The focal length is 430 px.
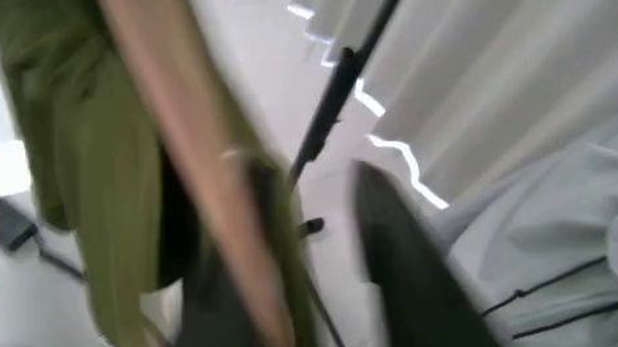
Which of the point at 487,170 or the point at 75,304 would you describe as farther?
the point at 487,170

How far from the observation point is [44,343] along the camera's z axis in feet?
3.113

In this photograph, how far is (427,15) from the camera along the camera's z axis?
1340 millimetres

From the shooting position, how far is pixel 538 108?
1.105m

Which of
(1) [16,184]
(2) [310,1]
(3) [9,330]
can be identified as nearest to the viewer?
(3) [9,330]

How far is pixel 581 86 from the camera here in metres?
0.998

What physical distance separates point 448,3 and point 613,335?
3.601 ft

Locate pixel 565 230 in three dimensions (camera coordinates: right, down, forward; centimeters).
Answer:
(28.0, 6.2, 48.0)

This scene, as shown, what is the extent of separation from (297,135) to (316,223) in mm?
359

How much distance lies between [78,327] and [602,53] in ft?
4.442

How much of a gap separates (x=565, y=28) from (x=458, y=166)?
49.7 cm

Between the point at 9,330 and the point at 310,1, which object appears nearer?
the point at 9,330

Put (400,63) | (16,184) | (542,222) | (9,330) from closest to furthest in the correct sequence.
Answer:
(542,222) < (9,330) < (16,184) < (400,63)

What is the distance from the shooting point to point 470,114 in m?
1.294

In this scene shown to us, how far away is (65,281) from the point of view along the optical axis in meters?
1.039

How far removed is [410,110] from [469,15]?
1.212ft

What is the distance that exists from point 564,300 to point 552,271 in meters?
0.054

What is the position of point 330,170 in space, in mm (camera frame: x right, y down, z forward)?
(73, -9, 1491)

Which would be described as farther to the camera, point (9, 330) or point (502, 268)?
point (9, 330)

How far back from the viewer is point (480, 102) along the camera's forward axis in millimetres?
1257

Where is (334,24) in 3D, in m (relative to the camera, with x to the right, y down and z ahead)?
(0.099, -0.591, 1.710)

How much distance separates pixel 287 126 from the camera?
5.029ft

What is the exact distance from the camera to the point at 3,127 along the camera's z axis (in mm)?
1204
